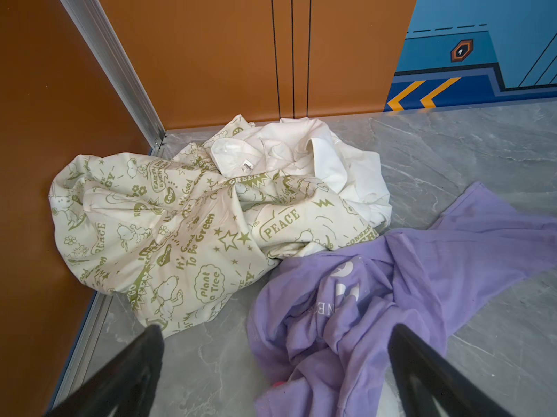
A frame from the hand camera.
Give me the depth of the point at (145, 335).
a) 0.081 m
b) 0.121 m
a

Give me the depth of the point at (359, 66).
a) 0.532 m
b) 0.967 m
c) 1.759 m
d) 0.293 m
a

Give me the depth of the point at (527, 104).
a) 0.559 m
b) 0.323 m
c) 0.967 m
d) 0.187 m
a

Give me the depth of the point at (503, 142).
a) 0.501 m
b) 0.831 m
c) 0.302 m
a

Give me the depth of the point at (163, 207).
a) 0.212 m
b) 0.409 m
b

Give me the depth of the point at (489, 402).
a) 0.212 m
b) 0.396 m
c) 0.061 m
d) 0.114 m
c

